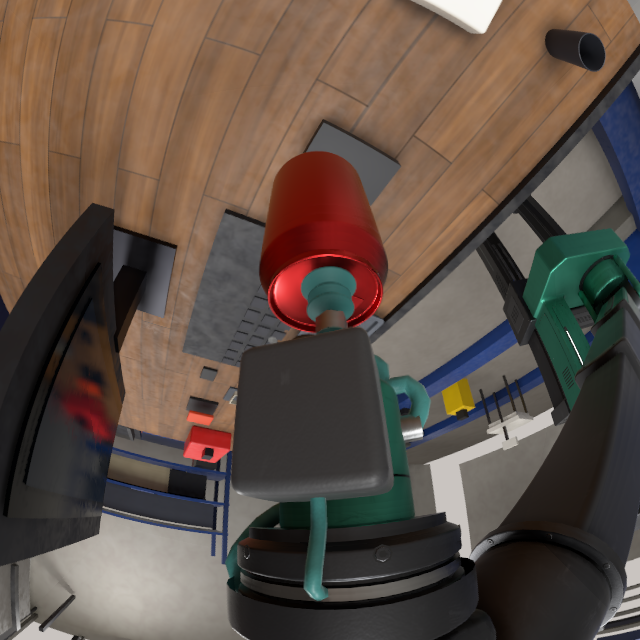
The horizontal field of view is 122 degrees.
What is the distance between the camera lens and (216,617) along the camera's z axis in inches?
128.37

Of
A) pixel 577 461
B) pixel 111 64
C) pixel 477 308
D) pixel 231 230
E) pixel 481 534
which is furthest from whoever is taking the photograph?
pixel 481 534

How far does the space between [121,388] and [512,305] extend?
1.26 metres

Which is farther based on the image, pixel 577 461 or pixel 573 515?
pixel 577 461

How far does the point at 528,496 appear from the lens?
119mm

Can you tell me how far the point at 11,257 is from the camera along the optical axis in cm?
57.5

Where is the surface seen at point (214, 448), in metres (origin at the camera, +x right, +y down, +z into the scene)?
(-0.620, 0.756, 1.586)

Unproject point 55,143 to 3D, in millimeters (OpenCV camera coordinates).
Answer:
(-556, -371, 377)

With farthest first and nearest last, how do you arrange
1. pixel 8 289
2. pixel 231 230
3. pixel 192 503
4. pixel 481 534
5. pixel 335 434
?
pixel 481 534 > pixel 192 503 > pixel 8 289 > pixel 231 230 > pixel 335 434

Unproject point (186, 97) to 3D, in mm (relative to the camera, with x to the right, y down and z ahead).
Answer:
(-228, -381, 380)

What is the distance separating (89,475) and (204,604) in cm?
579.5

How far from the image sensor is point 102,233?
32.5 centimetres

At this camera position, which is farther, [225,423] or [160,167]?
[225,423]

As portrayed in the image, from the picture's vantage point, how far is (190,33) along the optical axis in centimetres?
28.9

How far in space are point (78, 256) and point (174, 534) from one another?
5.86 metres

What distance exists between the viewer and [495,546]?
0.284 feet

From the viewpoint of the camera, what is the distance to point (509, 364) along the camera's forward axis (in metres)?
3.10

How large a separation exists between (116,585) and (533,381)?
7338 millimetres

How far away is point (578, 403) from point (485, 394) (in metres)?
4.28

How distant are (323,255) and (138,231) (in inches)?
25.85

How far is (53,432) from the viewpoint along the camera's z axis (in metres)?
0.25

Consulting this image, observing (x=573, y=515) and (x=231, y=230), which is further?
(x=231, y=230)

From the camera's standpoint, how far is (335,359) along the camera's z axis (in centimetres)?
6.3
